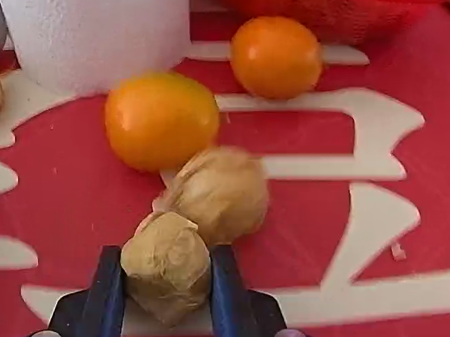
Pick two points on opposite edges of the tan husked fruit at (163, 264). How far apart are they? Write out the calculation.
Physical size ≈ 2.8 cm
Endpoints: (139, 226), (195, 312)
Size in pixels = √((195 - 139)² + (312 - 226)²) = 103 px
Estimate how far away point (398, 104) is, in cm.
16.8
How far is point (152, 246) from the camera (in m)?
0.105
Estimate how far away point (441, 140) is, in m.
0.156
